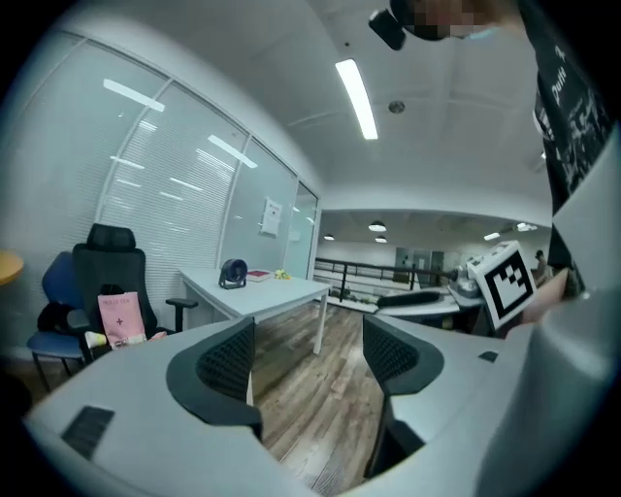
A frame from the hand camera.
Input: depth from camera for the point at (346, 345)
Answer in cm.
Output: 160.8 centimetres
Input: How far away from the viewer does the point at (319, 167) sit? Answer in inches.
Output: 123.0 inches
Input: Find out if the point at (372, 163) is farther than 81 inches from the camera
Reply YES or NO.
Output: YES
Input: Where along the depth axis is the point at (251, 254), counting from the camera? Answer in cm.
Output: 179.7 centimetres
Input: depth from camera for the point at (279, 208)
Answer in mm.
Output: 2169 millimetres
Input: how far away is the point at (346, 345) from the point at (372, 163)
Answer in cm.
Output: 352.1 centimetres
